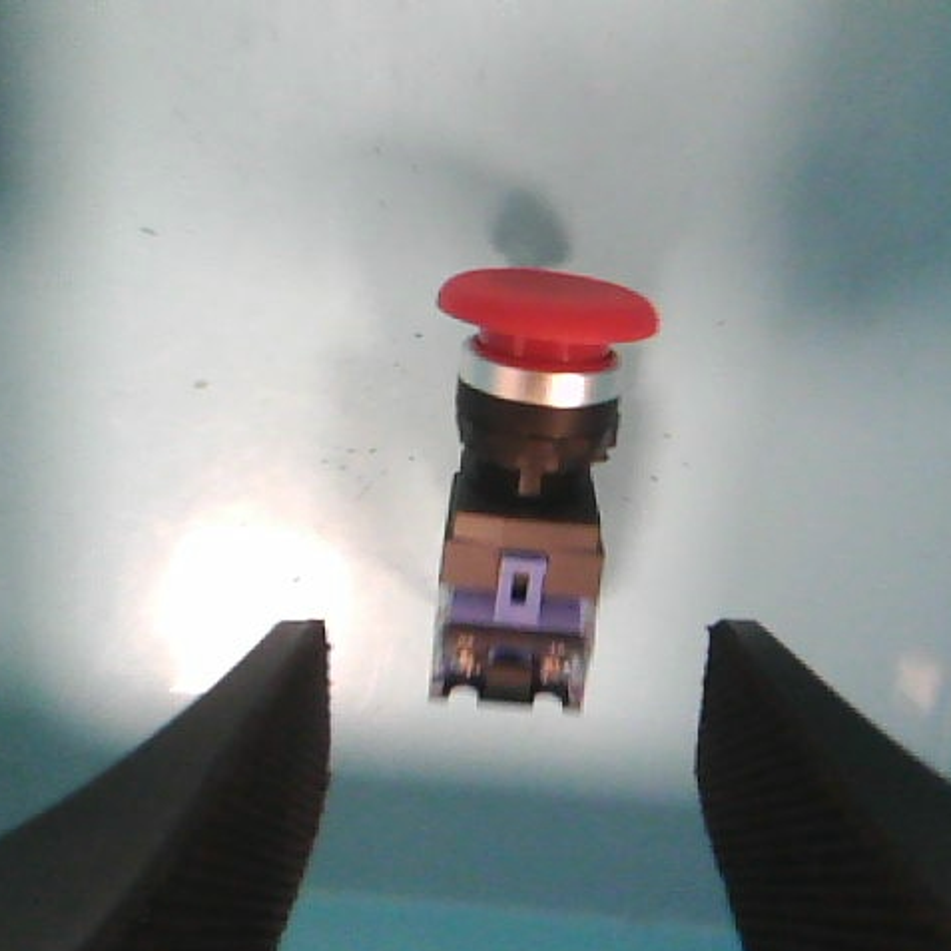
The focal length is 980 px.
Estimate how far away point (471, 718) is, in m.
0.224
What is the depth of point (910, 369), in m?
0.202
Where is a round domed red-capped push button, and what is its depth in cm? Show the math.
Position in the image: (553, 319)
Edge pixels: (444, 310), (656, 328)
Size in the image = √((656 − 444)² + (328 − 310)²) = 213 px
True size ≈ 3.5 cm
Depth = focal length × true size ÷ size in the image = 980 × 3.5 ÷ 213 = 16.1 cm
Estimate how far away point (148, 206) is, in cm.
19.5
